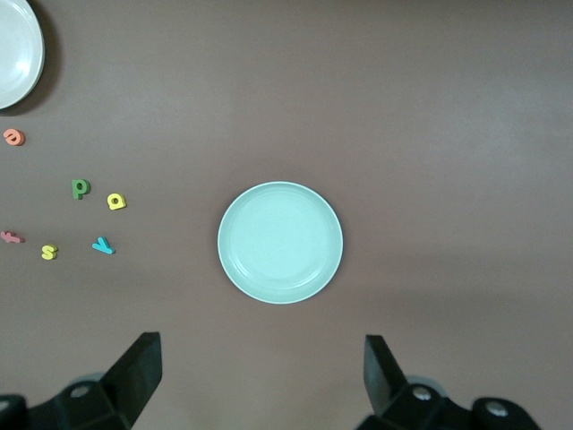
From the lens, the round glossy pale mint-green plate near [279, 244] is about 56.9 centimetres away.
